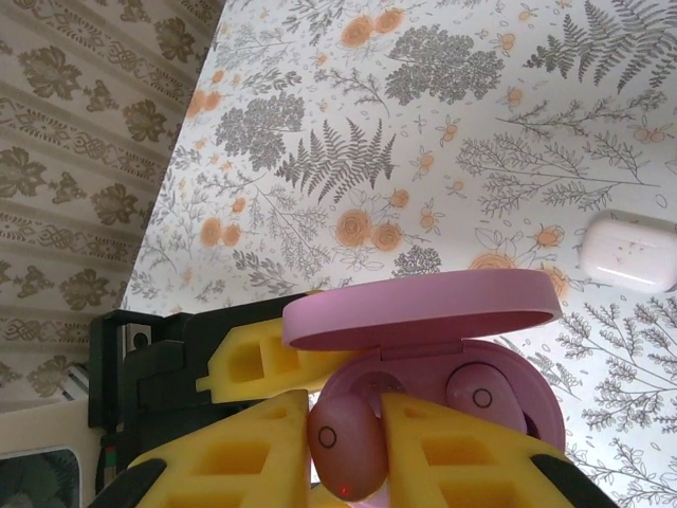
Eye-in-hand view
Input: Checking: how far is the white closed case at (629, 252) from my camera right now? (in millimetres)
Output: 281 mm
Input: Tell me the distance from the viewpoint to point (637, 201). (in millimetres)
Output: 303 mm
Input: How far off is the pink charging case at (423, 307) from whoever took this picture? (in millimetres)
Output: 72 mm
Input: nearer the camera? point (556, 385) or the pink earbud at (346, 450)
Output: The pink earbud at (346, 450)
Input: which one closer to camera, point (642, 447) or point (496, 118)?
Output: Point (642, 447)
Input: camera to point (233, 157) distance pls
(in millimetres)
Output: 551 mm
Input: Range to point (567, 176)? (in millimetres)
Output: 332 mm
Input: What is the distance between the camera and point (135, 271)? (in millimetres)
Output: 615 mm
